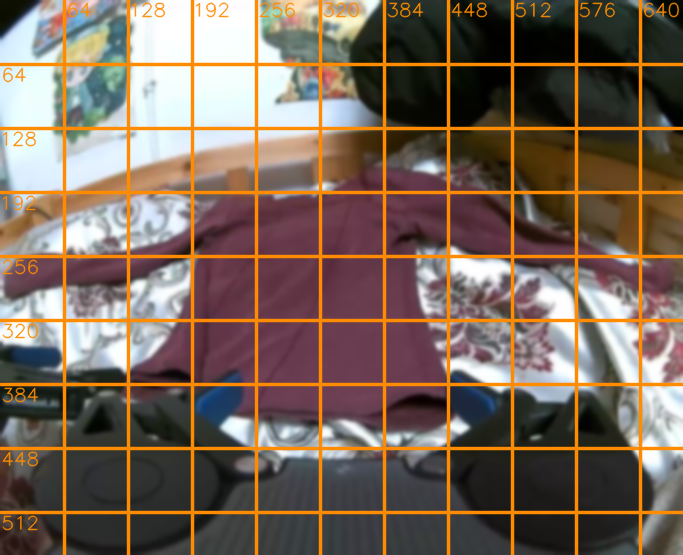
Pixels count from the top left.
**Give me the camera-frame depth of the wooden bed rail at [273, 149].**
62.0 centimeters

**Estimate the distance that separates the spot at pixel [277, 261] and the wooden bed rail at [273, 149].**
32.1 centimeters

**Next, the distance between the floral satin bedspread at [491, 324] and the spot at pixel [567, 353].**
9.4 centimeters

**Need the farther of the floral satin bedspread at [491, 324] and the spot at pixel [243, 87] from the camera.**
The spot at pixel [243, 87]

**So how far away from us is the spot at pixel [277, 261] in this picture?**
44.8 centimeters

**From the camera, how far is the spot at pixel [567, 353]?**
25.0 centimeters

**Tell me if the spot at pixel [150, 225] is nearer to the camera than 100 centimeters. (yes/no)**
Yes

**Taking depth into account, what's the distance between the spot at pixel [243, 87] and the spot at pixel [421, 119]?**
43.0 centimeters

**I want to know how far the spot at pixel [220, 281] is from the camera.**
42.6 centimeters

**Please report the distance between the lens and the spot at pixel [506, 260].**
37.5 centimeters

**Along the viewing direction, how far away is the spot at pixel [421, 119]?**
46.3 centimeters

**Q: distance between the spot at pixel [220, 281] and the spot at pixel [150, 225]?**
27.1 centimeters

